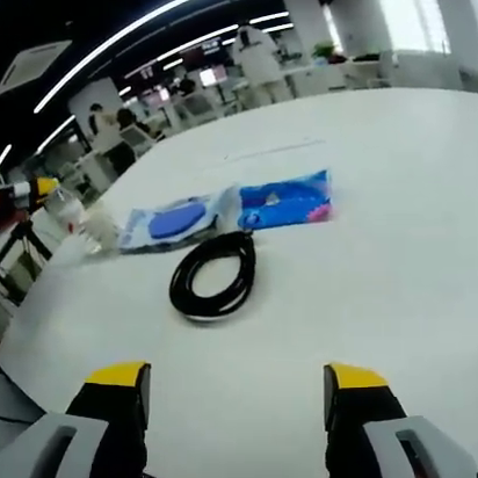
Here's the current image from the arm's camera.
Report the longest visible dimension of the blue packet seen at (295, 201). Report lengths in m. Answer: 0.125 m
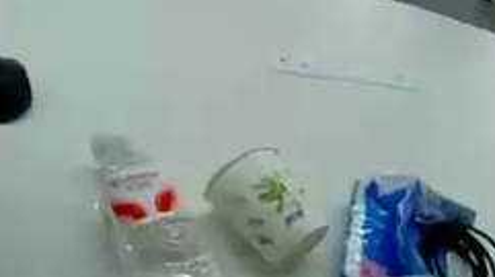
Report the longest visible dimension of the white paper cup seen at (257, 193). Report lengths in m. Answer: 0.090 m
